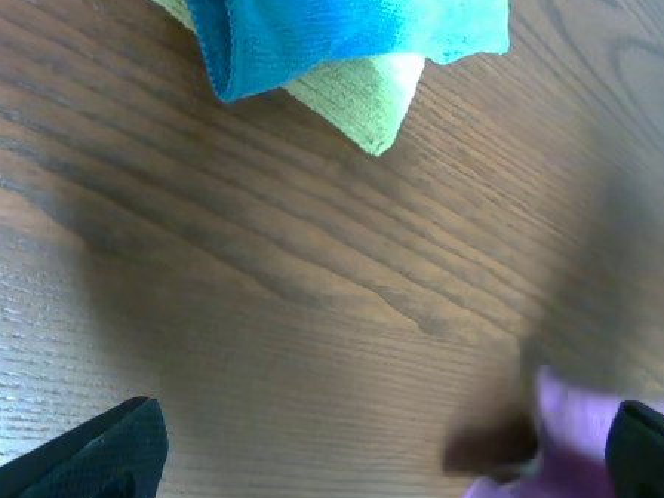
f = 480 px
[request] Tell me whether the lilac cloth at x=572, y=429 is closer to the camera than the surface at x=266, y=412.
(1) No
(2) Yes
[reply] 1
[request] Distance from camera: which is greater, the surface at x=368, y=366 or the surface at x=135, y=415?
(1) the surface at x=135, y=415
(2) the surface at x=368, y=366
[reply] 2
[request] For this image, determine the depth of the surface at x=175, y=92.
(1) 34.0 cm
(2) 11.9 cm
(3) 57.4 cm
(4) 20.1 cm
[reply] 4
[request] Distance between the surface at x=266, y=412 and the lilac cloth at x=572, y=429 please
(1) 22.8 cm
(2) 12.5 cm
[reply] 1
[request] Estimate the true distance between the surface at x=205, y=43 and the surface at x=175, y=92.
(1) 12.7 cm
(2) 3.1 cm
(3) 8.0 cm
(4) 5.0 cm
[reply] 4
[request] depth of the surface at x=430, y=67
(1) 41.8 cm
(2) 66.1 cm
(3) 26.4 cm
[reply] 3
[request] Of the surface at x=205, y=43 and the surface at x=532, y=257, which sits deeper in the scene?
(1) the surface at x=205, y=43
(2) the surface at x=532, y=257
[reply] 2
